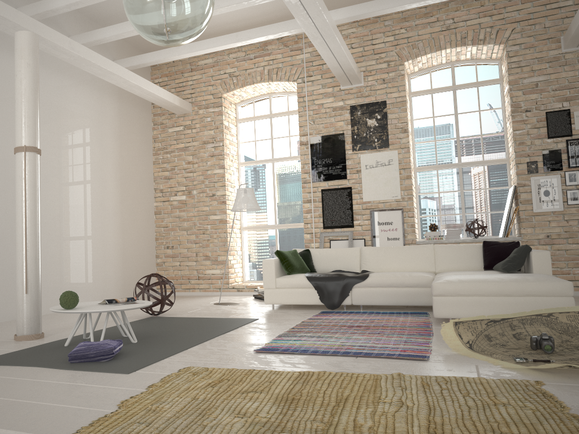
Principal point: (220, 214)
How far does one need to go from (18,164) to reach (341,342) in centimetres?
350

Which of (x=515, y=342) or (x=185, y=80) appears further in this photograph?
(x=185, y=80)

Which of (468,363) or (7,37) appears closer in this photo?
(468,363)

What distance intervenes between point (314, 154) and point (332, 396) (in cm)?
640

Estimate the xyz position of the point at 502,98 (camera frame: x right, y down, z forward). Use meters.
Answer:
(4.54, -1.87, 8.09)

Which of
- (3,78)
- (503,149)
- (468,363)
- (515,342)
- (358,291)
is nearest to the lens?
(468,363)

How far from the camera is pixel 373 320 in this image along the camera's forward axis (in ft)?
17.6

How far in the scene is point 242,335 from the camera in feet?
15.4

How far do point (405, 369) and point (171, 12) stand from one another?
2.53 meters

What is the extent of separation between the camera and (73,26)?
8.09 meters

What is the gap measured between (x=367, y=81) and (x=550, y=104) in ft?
8.63

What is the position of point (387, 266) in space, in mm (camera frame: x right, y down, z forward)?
(2235, 697, 6746)

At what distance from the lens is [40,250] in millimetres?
5074

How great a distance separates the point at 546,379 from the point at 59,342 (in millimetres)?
3802

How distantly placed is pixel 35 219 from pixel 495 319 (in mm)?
4187

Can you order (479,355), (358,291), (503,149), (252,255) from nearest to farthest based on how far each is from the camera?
1. (479,355)
2. (358,291)
3. (503,149)
4. (252,255)

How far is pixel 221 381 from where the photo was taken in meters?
3.04

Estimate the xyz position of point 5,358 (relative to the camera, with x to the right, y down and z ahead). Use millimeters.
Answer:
(-1689, 1138, 3978)

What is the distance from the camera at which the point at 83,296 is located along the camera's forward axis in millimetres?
7873

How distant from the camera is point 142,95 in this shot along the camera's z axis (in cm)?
858

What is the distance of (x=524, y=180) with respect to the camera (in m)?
7.34

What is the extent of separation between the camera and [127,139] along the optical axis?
30.4 feet

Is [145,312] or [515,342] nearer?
[515,342]
